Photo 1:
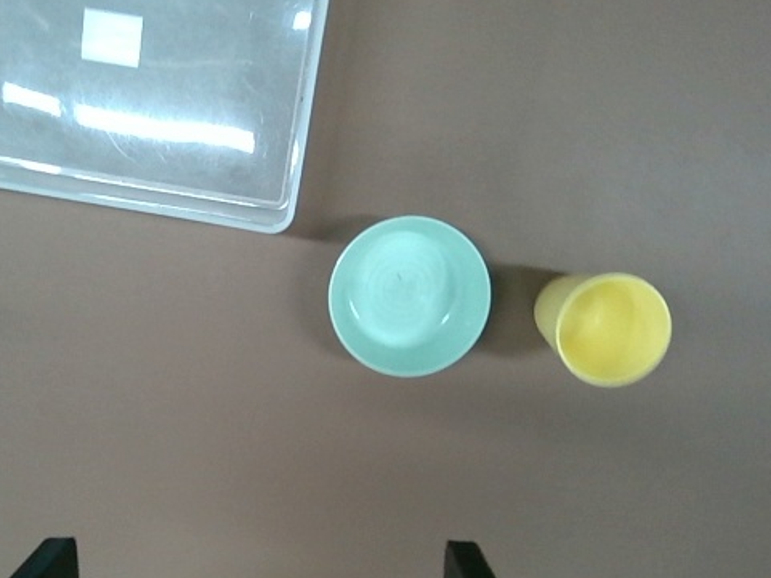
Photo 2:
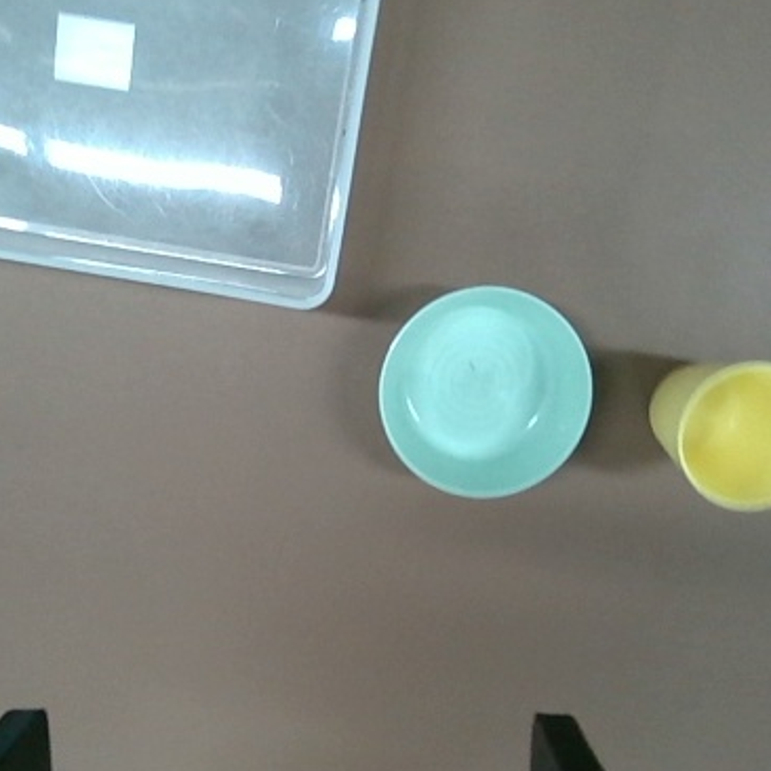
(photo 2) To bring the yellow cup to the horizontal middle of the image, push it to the left.
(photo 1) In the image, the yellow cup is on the right.
